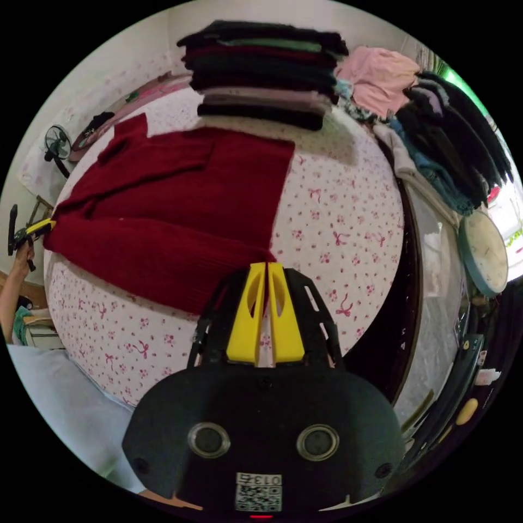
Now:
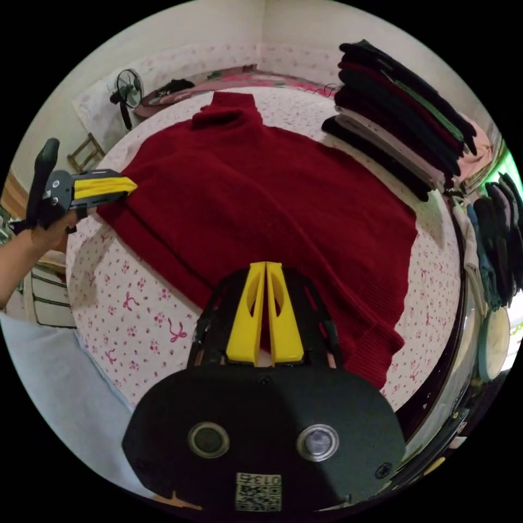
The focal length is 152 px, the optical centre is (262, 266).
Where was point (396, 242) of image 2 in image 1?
[258, 176]
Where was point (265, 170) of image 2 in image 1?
[138, 178]
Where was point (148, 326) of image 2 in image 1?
[93, 315]
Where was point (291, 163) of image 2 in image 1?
[157, 161]
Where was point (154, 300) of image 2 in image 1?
[93, 296]
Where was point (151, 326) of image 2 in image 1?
[94, 314]
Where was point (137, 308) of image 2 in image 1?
[87, 306]
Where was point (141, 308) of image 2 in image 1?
[88, 305]
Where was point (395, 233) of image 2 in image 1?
[257, 169]
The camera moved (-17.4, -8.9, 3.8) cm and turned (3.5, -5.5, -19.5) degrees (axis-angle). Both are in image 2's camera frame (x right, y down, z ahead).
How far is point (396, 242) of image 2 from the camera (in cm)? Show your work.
Same point in image 1: (258, 176)
Lens distortion: too large to triangulate
Depth ~ 20.8 cm
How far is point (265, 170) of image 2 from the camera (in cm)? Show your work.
Same point in image 1: (138, 178)
Lens distortion: too large to triangulate
Depth ~ 23.2 cm
